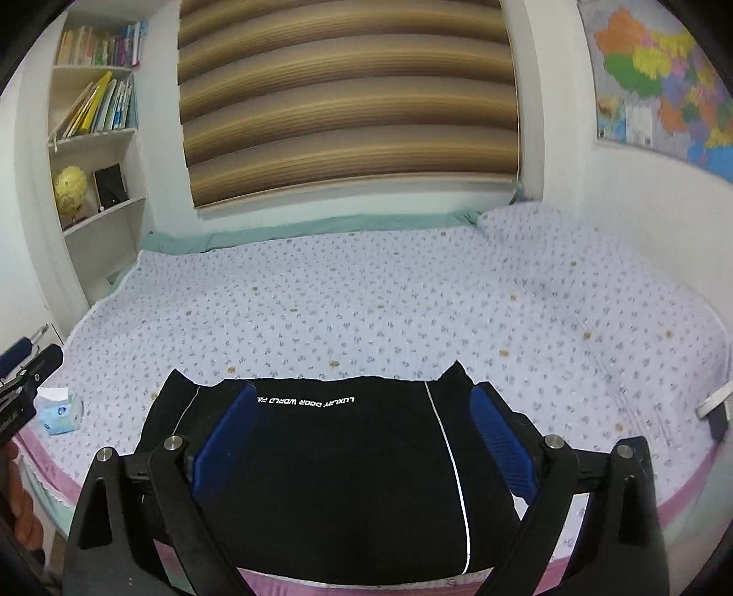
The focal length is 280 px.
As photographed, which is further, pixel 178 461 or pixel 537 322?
pixel 537 322

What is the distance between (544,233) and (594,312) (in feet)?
1.116

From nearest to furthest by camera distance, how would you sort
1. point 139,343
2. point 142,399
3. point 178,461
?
point 178,461, point 142,399, point 139,343

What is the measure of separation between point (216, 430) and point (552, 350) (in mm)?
602

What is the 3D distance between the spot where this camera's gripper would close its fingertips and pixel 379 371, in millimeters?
412

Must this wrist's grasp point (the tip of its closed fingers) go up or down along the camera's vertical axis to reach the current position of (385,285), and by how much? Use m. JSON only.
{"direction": "up", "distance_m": 0.094}

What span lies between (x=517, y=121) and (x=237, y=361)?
125.2 centimetres

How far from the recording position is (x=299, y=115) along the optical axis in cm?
83.5

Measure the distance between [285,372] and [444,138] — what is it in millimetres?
943

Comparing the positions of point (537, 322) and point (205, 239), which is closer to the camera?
point (537, 322)

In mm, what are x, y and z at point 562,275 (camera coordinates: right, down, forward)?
(497, -80, 585)

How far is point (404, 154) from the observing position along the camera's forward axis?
920mm

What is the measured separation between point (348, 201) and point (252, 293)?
52.1 cm

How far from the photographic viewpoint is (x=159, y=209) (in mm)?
1021

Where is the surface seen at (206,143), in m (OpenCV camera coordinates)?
(-0.636, -0.657, 0.864)

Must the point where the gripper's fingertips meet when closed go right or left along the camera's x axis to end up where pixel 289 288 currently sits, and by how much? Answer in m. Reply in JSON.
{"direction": "left", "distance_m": 0.222}

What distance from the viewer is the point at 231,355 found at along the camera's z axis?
0.588 metres

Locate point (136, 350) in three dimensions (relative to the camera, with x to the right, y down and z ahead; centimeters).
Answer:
(-65.1, 12.2, 60.2)

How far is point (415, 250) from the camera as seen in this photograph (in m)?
0.909

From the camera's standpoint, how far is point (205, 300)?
2.561ft

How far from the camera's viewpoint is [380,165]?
944 mm

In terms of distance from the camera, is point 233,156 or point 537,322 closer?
point 537,322

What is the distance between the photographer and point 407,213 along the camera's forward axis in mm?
1069

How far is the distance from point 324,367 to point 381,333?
0.484 ft

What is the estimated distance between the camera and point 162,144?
852 millimetres

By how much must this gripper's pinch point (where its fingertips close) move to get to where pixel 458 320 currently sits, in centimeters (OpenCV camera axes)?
(20.9, -0.6, 48.7)

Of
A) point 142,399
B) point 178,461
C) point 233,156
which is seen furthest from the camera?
point 233,156
